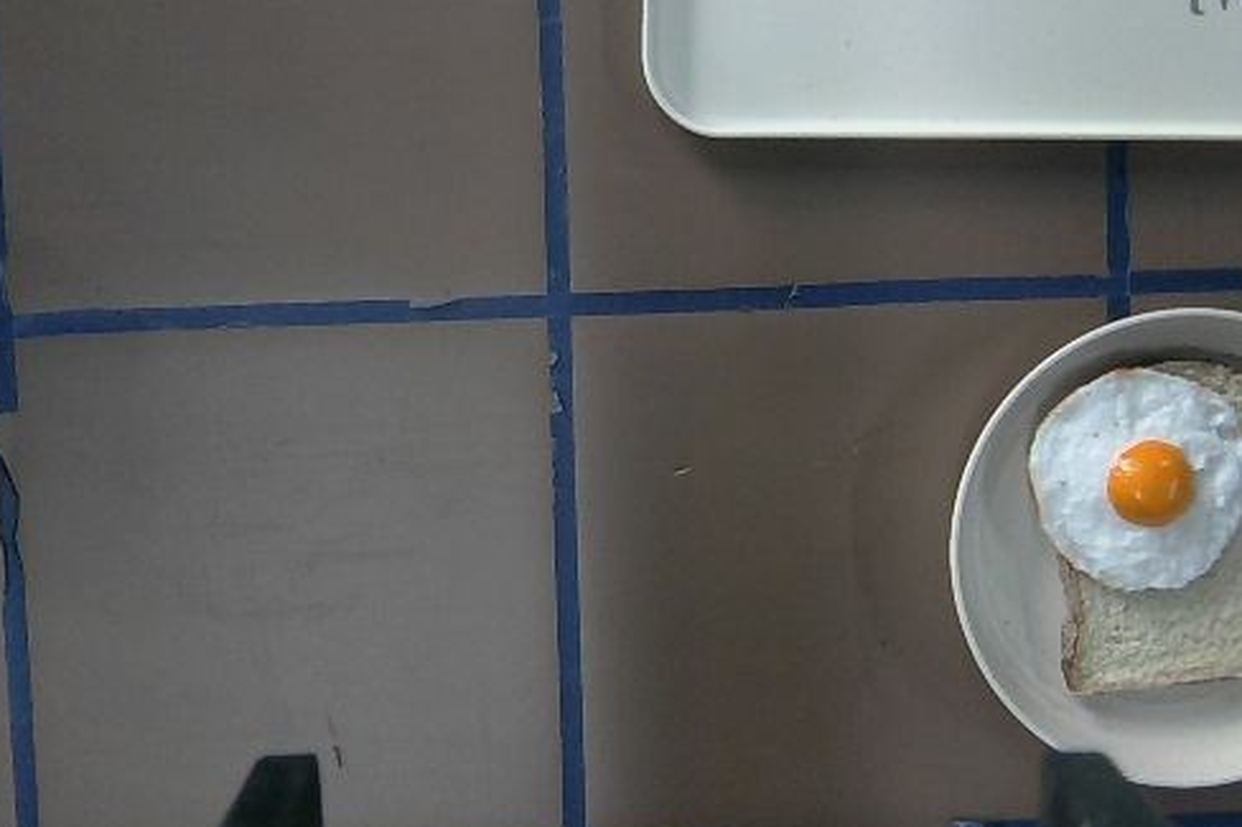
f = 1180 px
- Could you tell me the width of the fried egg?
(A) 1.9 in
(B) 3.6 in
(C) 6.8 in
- (B) 3.6 in
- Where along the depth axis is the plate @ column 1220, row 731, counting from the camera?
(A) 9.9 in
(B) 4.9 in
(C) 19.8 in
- (C) 19.8 in
